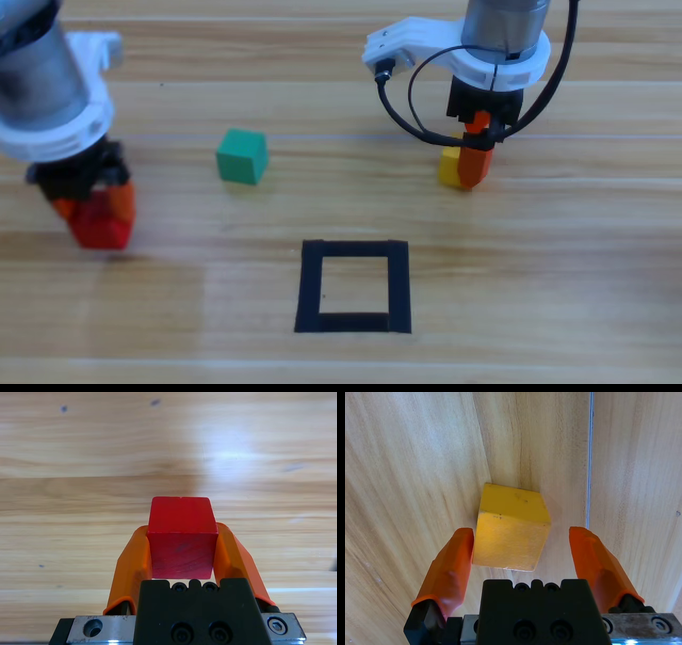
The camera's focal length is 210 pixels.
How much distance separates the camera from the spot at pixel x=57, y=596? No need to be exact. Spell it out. two hundred fifty-six millimetres
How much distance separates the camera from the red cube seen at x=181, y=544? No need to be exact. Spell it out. one hundred nineteen millimetres
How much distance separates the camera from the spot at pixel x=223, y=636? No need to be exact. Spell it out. sixty-four millimetres
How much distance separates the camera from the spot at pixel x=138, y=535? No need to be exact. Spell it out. one hundred twenty millimetres
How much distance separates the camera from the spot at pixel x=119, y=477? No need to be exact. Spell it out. one hundred seventy-seven millimetres
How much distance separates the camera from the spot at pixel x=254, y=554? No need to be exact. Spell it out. two hundred eighteen millimetres
